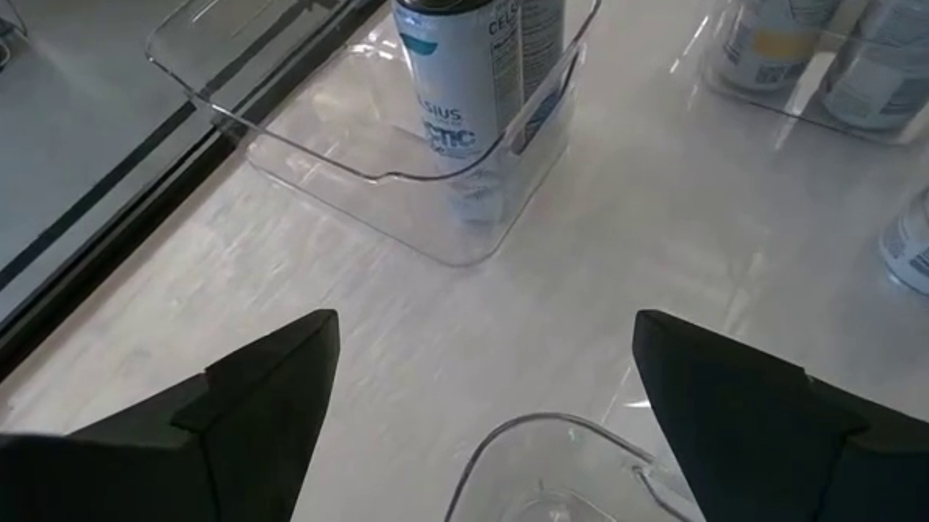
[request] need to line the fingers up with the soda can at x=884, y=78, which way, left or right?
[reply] right
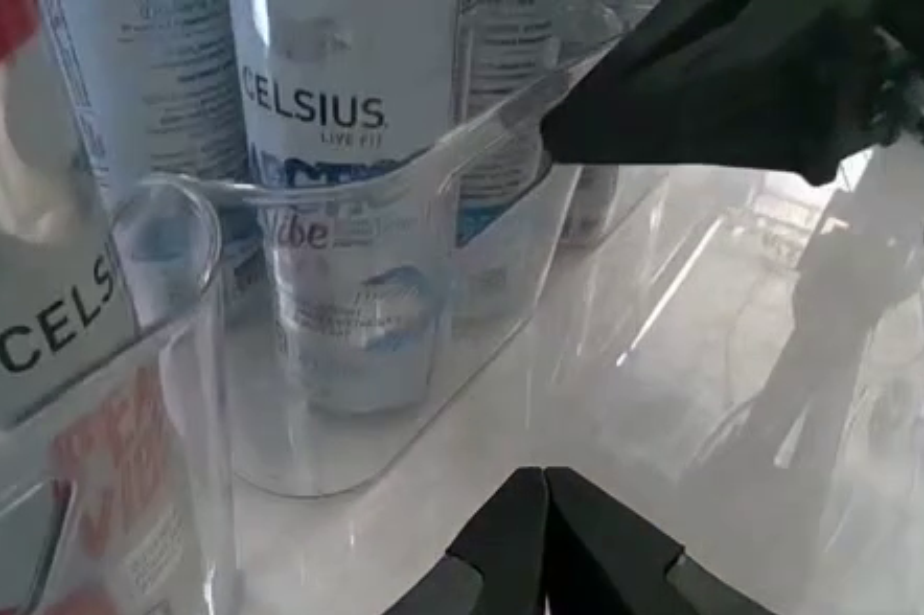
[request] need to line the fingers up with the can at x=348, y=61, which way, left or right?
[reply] left
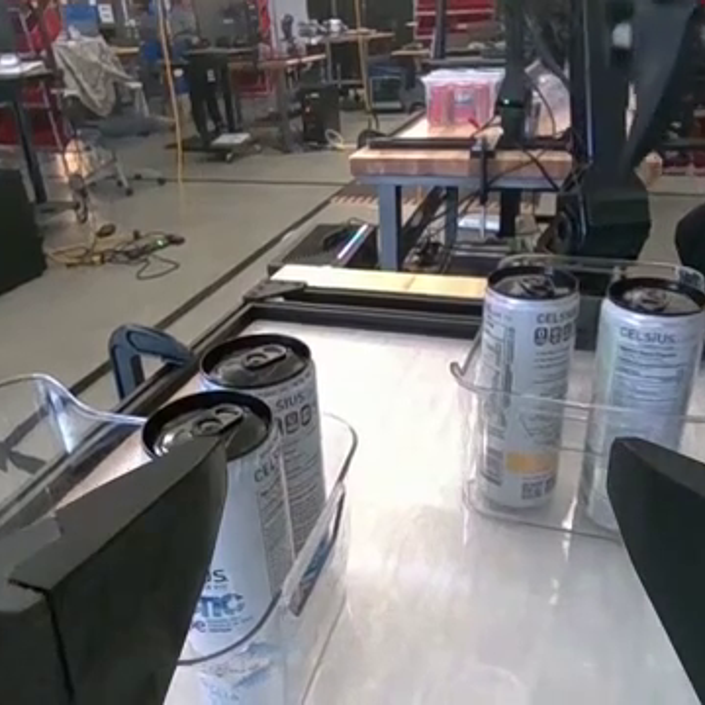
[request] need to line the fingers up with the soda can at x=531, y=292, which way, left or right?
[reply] right
